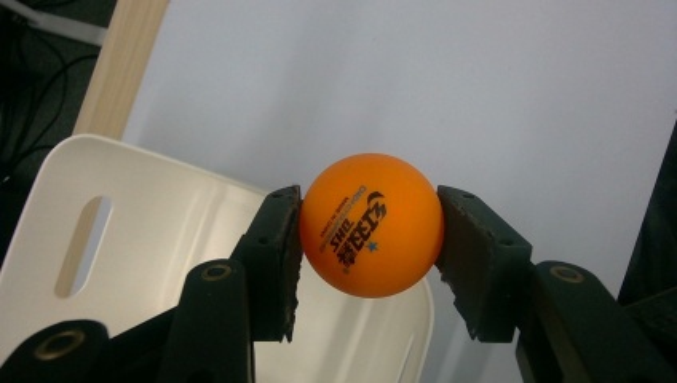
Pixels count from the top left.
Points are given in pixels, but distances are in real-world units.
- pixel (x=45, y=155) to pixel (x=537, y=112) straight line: 165.8 centimetres
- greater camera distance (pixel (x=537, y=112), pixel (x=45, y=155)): Pixel (x=45, y=155)
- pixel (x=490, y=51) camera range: 31.1 centimetres
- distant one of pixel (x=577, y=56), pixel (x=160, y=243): Pixel (x=160, y=243)
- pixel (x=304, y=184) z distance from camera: 34.3 centimetres
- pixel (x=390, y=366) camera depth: 30.6 centimetres
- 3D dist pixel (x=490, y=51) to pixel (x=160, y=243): 36.0 centimetres
